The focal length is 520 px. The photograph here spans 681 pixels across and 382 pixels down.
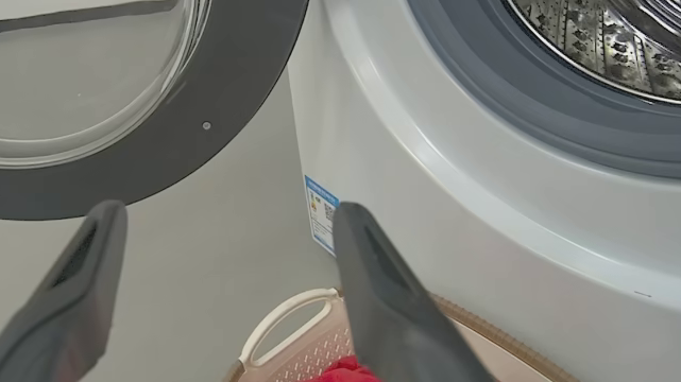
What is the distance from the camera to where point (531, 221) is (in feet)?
1.37

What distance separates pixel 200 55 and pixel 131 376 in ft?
1.21

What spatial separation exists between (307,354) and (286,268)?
0.21 meters

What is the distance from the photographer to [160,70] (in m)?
0.39

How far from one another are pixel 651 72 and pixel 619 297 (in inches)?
11.32

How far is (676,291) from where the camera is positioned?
35.4 centimetres

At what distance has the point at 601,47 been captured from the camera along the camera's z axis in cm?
57.1

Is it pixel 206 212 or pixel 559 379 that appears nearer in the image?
pixel 559 379

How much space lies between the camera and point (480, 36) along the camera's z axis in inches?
15.56

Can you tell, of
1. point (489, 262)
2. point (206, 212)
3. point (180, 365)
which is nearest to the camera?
point (489, 262)

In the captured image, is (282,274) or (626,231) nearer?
(626,231)

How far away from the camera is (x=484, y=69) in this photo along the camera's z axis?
0.39 m

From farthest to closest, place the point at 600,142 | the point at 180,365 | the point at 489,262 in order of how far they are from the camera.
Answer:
the point at 180,365 > the point at 489,262 > the point at 600,142

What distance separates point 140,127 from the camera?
1.343 ft

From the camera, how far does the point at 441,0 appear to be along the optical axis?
1.254 ft

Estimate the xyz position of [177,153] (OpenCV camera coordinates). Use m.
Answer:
(-0.142, -0.031, 0.441)

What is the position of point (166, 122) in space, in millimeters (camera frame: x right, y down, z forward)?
(-145, -56, 416)

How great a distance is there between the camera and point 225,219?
749 mm

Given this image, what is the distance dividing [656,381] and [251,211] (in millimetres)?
501

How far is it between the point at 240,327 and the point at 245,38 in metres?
0.35

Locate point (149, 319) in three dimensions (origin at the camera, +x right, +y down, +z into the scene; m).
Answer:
(-0.228, 0.158, 0.609)

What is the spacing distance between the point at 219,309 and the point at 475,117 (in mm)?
379

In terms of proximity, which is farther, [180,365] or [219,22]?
[180,365]
